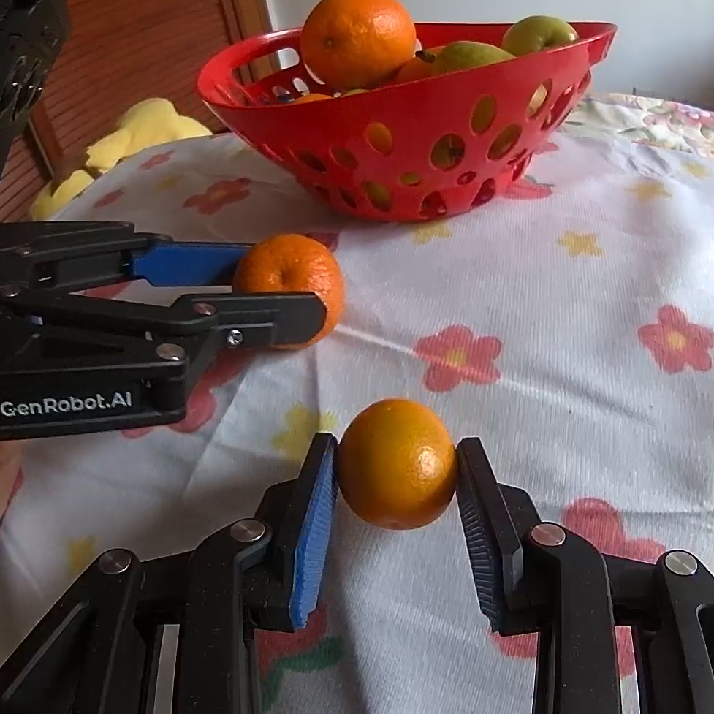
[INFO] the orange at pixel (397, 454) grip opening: 3.0 cm
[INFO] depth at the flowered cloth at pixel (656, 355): 15.7 cm
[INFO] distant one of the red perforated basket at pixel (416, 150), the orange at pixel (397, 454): The red perforated basket
